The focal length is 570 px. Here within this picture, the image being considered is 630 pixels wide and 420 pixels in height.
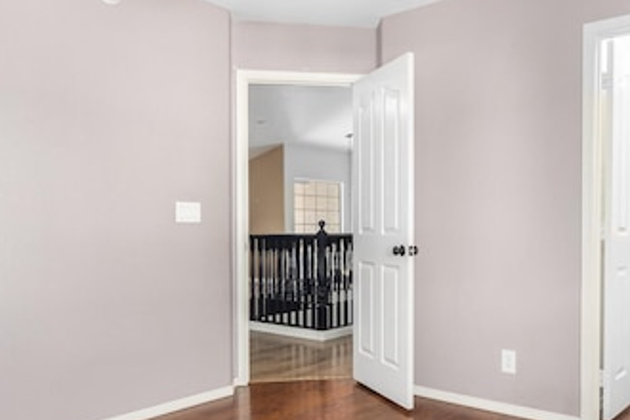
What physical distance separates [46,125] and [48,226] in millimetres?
488

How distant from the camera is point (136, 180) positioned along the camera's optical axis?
3249mm

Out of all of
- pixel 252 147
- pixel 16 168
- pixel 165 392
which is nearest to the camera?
pixel 16 168

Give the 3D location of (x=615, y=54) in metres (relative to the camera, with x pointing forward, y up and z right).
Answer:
(2.91, 0.83, 1.61)

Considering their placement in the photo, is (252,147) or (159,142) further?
(252,147)

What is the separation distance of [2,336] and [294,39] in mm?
2466

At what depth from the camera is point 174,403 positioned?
334 cm

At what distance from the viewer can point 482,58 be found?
3.26 meters

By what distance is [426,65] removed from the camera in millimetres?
3532

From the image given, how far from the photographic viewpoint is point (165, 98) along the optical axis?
134 inches

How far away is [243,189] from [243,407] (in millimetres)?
1384

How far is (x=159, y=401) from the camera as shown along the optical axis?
3.28 meters

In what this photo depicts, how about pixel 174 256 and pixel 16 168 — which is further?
pixel 174 256

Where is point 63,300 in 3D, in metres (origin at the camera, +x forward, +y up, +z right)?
(2.92, -0.46, -1.22)

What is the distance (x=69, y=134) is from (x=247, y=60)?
1.32 metres

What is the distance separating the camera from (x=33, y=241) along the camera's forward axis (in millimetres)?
2835

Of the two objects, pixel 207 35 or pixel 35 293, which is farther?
pixel 207 35

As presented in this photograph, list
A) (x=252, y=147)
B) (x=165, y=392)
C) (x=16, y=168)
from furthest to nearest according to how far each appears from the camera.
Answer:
(x=252, y=147) → (x=165, y=392) → (x=16, y=168)

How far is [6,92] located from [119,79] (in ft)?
1.88

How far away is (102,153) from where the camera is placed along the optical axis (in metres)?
3.11

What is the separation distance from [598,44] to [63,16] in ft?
8.81

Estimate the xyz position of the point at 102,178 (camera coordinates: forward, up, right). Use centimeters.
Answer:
(311, 16, -110)

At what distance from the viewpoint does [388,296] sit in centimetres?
339
